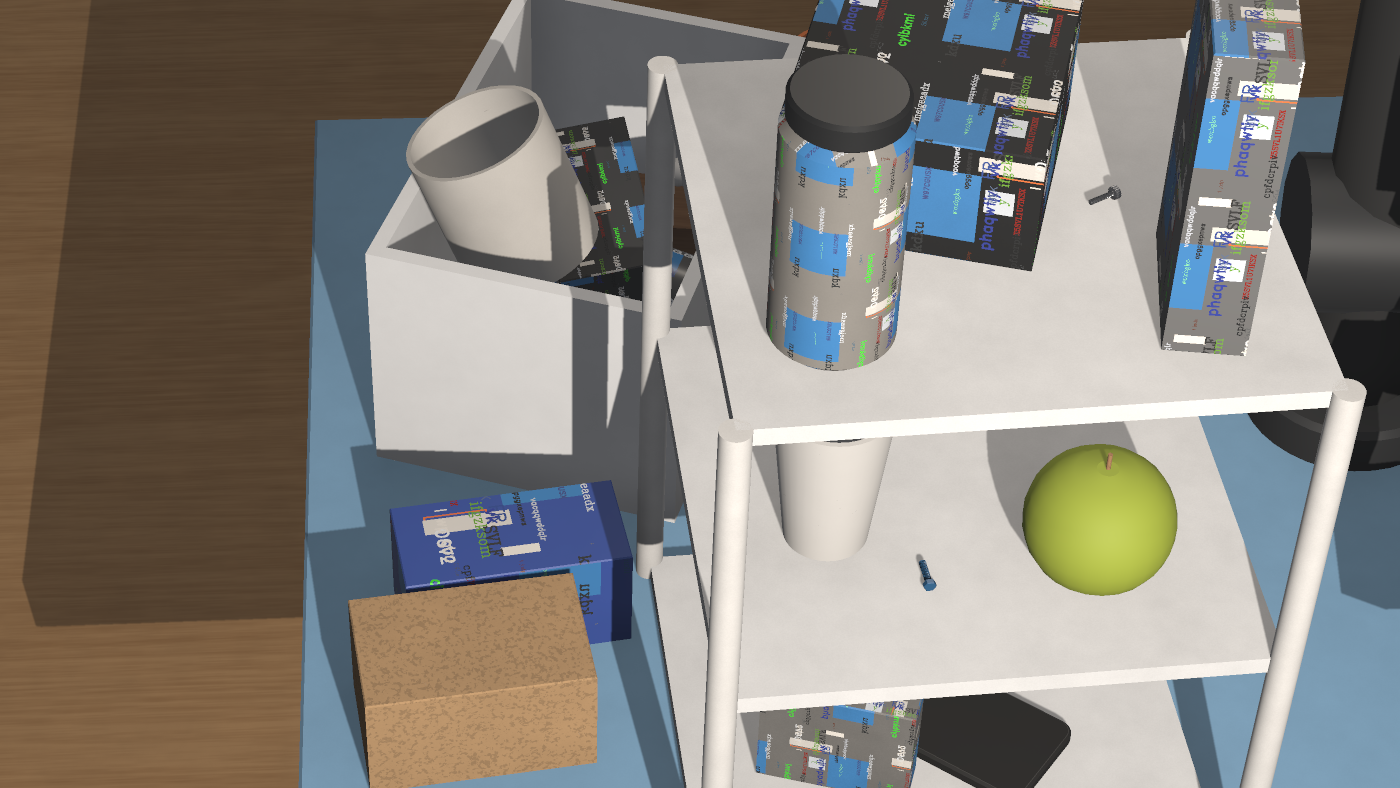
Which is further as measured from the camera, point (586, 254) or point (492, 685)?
point (586, 254)

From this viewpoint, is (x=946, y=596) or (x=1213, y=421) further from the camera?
(x=1213, y=421)

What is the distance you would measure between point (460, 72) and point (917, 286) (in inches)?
85.27

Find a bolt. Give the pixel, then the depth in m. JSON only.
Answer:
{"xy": [1111, 193], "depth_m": 1.555}

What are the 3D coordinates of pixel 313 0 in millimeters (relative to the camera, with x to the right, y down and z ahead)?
(-471, -479, 3706)

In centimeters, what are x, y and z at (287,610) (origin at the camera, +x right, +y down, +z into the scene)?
(-40.1, 21.0, 295.8)

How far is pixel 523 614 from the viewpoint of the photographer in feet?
5.777

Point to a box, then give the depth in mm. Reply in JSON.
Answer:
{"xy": [1226, 170], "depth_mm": 1397}

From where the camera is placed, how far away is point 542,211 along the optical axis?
1.868 m

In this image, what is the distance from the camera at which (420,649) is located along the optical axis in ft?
5.703

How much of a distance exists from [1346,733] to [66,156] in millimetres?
2047

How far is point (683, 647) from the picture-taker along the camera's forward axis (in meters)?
1.832

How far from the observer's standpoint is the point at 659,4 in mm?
3722

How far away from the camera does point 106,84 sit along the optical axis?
3570 millimetres

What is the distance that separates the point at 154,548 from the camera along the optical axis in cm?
301.4

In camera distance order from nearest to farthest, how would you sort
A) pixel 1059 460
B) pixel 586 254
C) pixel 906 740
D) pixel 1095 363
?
1. pixel 1095 363
2. pixel 1059 460
3. pixel 906 740
4. pixel 586 254

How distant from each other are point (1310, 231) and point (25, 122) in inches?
79.23

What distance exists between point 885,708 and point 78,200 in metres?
1.925

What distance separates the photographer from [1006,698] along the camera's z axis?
70.81 inches
